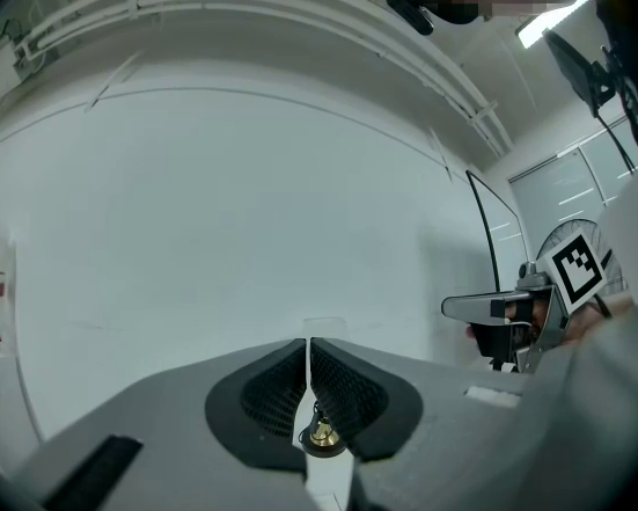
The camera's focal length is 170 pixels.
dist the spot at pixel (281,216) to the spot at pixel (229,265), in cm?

Around 24.5 cm, point to point.

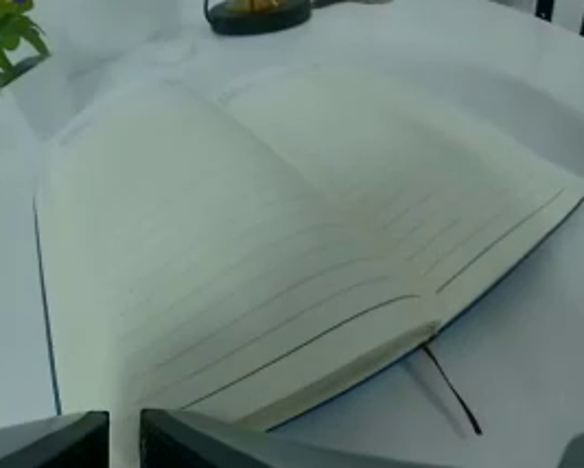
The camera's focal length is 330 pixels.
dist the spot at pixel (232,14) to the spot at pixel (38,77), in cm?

Around 25.7 cm, point to point.

